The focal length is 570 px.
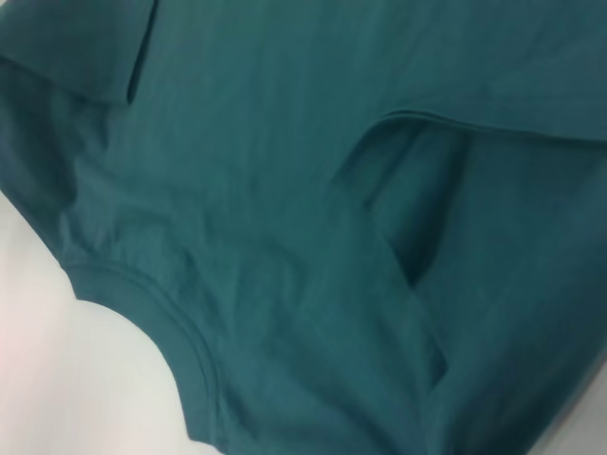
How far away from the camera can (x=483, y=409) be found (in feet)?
0.681

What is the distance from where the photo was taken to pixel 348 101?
0.907 feet

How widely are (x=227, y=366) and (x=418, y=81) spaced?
166 millimetres

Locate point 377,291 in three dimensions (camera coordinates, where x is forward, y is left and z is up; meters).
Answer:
(0.245, -0.029, -0.026)

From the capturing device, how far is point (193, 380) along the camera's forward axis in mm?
305

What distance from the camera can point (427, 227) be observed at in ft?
0.773

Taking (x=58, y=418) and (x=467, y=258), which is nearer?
(x=467, y=258)

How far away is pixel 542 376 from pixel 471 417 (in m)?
0.029

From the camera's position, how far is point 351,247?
25.7cm

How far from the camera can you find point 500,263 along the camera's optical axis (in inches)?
8.48

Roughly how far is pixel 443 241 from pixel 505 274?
2.8 centimetres

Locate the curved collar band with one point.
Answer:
[162, 318]

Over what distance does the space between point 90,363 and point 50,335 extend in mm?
53

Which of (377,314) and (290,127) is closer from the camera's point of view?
(377,314)

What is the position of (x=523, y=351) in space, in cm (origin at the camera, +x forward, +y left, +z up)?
(20.2, -7.5, -4.2)

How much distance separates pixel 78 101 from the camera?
0.421 meters

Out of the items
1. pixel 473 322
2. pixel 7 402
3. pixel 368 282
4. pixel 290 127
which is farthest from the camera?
pixel 7 402

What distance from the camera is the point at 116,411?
13.58 inches
